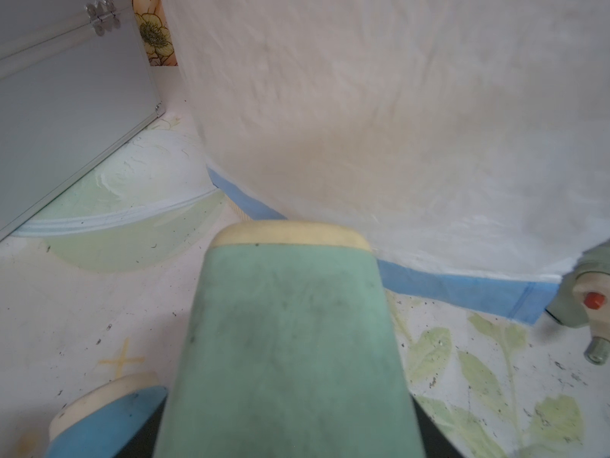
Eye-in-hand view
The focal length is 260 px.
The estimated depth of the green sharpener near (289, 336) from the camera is 6.3 cm.
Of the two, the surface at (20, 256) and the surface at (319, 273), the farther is the surface at (20, 256).
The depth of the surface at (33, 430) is 16.7 cm.
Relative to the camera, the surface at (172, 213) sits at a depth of 27.1 cm.
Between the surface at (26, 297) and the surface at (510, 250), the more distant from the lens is the surface at (26, 297).
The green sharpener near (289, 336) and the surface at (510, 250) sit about 10.3 cm from each other.
